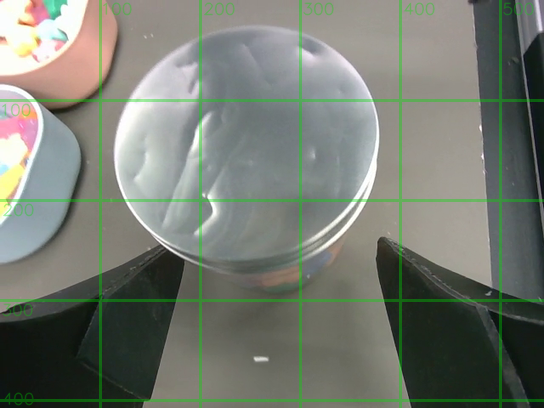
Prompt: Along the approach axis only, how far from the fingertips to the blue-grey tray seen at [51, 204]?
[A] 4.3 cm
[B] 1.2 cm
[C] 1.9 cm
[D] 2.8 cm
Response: A

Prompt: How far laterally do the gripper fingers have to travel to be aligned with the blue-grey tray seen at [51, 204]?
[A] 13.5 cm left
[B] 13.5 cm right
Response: A

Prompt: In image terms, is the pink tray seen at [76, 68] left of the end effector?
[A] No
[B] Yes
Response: B

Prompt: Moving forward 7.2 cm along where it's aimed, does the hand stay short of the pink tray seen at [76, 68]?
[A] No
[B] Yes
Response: B

